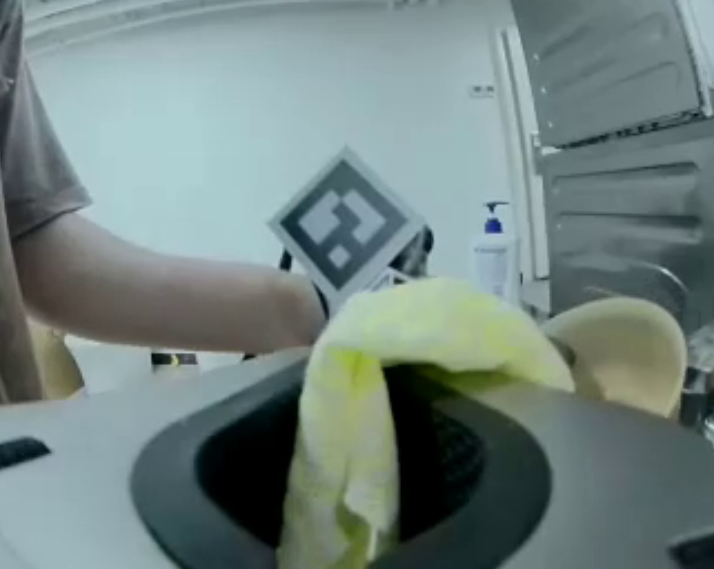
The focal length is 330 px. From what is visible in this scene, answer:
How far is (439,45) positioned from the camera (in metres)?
1.971

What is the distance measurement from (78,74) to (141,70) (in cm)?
58.3

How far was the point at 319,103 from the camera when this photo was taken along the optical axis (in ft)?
6.551

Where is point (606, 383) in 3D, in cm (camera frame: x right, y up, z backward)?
(13.9, -6.4, -17.3)

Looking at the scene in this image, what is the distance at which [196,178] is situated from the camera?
6.698ft

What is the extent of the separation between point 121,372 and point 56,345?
1.587 feet

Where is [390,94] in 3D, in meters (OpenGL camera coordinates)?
(0.242, 1.282, -2.027)

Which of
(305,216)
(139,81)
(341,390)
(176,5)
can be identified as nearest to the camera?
(341,390)

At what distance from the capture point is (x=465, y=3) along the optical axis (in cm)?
189.9

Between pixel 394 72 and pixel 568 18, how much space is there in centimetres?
172.5

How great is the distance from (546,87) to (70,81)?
3092 mm

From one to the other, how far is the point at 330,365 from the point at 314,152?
2194mm

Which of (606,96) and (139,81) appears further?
(139,81)

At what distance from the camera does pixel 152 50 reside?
177.1 centimetres

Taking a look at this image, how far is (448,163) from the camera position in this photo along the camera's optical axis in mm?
2178

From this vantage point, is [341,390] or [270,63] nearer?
[341,390]

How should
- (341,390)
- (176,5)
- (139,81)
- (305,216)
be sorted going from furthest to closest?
(139,81), (176,5), (305,216), (341,390)

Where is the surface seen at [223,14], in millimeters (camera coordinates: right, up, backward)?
(-982, 1869, -1759)

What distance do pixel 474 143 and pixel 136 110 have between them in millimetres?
2473

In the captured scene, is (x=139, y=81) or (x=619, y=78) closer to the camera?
(x=619, y=78)

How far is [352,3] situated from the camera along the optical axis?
183.0cm

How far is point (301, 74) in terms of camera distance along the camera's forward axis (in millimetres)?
1936

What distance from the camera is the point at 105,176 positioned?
1971 millimetres
